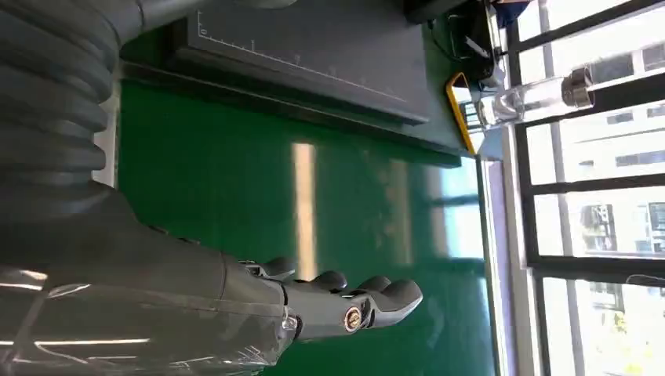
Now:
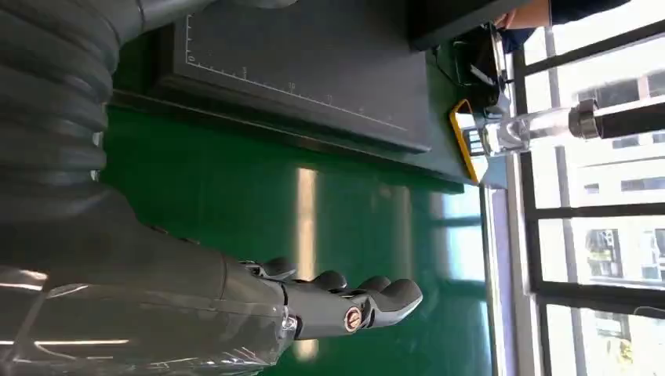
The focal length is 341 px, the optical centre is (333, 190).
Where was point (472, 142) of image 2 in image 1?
[468, 115]
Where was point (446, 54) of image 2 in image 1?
[442, 28]
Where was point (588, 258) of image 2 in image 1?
[583, 233]
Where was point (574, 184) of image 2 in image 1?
[568, 161]
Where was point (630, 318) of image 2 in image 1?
[623, 289]
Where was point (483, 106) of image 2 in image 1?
[478, 79]
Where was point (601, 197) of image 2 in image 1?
[596, 172]
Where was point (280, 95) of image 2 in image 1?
[286, 66]
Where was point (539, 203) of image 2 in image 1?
[535, 178]
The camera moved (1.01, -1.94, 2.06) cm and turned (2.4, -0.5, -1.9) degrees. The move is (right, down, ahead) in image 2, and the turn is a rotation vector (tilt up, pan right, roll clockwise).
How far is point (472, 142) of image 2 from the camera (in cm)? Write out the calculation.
In image 1: (468, 115)
Lens distortion: small
Corrected for the turn = (468, 115) rotated by (-2.4, 0.5, 1.9) degrees = (473, 134)
Parallax in y = 134 - 142 = -8 px, too small to triangulate
Estimated depth ~ 67.3 cm
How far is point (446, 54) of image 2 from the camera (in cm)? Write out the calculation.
In image 1: (442, 28)
Lens distortion: small
Corrected for the turn = (442, 28) rotated by (-2.4, 0.5, 1.9) degrees = (448, 48)
Parallax in y = 48 - 54 = -6 px, too small to triangulate
Estimated depth ~ 66.4 cm
